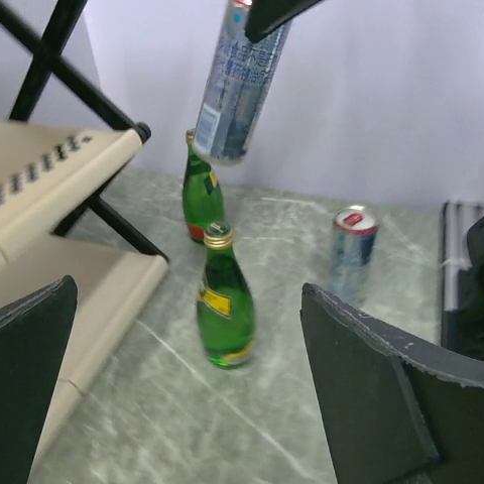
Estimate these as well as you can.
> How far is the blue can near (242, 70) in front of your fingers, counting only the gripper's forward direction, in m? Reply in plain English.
For the fingertips to be even with the blue can near (242, 70), the arm must advance 0.215 meters.
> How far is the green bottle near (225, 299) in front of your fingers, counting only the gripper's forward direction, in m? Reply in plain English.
For the fingertips to be even with the green bottle near (225, 299), the arm must advance 0.131 meters.
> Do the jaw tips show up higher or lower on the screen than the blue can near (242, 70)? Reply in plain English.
The jaw tips are lower in the image.
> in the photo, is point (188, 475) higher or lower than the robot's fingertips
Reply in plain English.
Point (188, 475) is lower in the photo.
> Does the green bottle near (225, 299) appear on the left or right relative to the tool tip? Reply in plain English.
To reach the green bottle near (225, 299), the hand has to go right.
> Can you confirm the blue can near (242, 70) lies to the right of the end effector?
Yes
